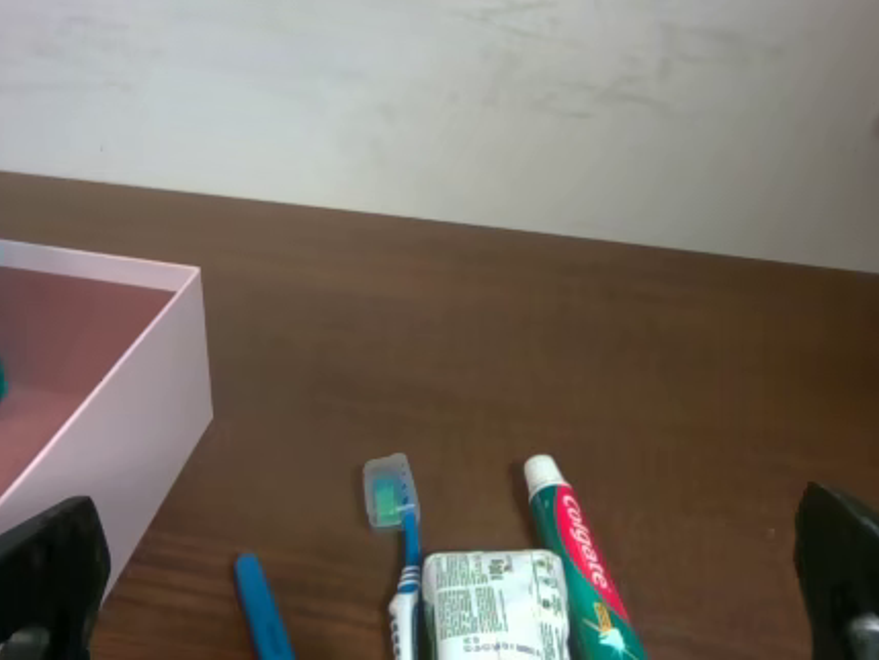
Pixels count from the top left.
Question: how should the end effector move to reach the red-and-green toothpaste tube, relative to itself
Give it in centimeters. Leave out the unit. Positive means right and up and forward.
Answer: 6.7, -15.1, 10.5

